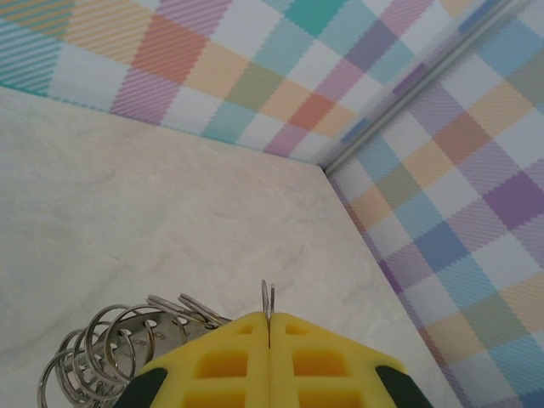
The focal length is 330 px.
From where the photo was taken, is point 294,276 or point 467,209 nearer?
point 294,276

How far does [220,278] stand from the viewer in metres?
0.46

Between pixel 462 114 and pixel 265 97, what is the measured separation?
450 mm

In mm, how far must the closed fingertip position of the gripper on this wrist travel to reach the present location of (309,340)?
21

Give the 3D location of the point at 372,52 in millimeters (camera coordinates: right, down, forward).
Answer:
(213, -308, 668)

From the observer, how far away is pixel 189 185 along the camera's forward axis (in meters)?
0.53

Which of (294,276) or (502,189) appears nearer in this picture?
(294,276)

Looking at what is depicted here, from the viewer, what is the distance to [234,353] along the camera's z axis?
0.235 ft

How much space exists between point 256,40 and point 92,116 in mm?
283

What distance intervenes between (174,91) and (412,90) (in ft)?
1.85

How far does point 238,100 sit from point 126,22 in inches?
9.34

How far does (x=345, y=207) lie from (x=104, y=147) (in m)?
0.65

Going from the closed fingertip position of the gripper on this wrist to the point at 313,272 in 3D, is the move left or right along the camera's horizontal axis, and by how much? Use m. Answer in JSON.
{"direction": "right", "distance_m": 0.082}

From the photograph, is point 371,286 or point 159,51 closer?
point 159,51

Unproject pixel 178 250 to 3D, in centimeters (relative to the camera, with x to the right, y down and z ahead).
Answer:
(-11.7, 6.0, 44.1)

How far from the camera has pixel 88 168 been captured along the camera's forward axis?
430 millimetres

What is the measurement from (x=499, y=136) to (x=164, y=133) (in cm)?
67.2

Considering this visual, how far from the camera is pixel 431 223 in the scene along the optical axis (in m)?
0.77

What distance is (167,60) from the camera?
0.51 metres

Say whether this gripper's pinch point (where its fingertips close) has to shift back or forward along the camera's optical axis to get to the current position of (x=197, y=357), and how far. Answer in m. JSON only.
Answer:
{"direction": "back", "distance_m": 0.024}

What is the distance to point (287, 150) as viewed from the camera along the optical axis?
823 millimetres

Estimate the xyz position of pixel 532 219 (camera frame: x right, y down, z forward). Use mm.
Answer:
(516, 28, 642)

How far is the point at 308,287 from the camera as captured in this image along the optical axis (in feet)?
1.85

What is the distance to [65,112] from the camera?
46.3 cm

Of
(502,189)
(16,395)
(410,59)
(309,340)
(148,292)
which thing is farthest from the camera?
(410,59)

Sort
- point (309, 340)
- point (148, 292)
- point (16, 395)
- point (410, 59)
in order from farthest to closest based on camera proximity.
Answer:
point (410, 59)
point (148, 292)
point (16, 395)
point (309, 340)

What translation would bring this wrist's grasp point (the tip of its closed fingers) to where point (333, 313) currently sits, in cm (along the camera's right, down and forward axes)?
(11.2, 14.8, 47.0)
